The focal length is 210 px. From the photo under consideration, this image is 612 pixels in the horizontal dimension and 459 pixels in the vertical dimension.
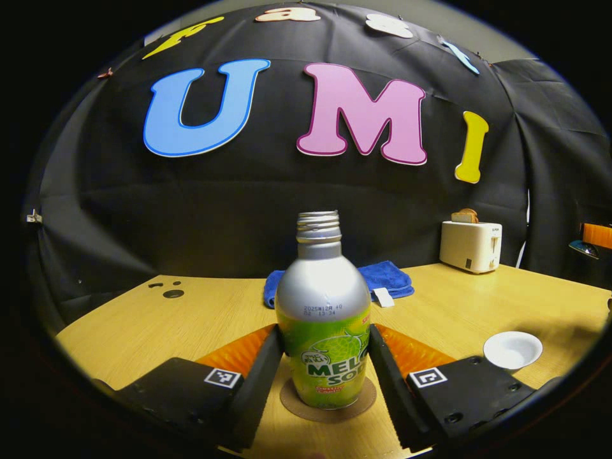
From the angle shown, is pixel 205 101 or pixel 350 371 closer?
pixel 350 371

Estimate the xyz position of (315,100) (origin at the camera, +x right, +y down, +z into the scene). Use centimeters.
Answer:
(1.2, -34.3, 38.9)

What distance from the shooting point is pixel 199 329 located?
261mm

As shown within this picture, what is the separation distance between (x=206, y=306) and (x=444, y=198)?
680 millimetres

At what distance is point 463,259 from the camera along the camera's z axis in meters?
0.45

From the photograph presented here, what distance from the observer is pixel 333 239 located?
11.7 cm

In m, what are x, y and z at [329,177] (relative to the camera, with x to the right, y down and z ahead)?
(0.051, -0.134, 0.447)

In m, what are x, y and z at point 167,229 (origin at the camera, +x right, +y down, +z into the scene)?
(-0.361, -0.001, 0.444)

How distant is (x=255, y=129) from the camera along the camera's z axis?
0.40 metres

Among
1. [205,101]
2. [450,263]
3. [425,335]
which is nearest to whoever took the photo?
[425,335]

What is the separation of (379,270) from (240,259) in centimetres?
35.1

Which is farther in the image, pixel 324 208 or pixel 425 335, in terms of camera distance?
pixel 324 208

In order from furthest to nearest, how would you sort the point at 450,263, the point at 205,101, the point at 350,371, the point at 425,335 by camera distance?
the point at 450,263 → the point at 205,101 → the point at 425,335 → the point at 350,371

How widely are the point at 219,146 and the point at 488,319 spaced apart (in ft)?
2.18

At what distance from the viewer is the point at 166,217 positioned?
43.4cm

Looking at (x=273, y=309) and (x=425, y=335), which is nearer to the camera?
(x=425, y=335)

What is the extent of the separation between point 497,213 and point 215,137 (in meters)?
0.90

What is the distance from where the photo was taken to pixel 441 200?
495 mm

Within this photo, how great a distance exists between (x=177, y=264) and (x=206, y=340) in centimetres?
32.1

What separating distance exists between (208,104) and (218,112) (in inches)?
1.77

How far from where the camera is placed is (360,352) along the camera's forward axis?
0.11 m

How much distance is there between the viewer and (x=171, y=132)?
14.40 inches

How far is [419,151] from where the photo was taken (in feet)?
1.45
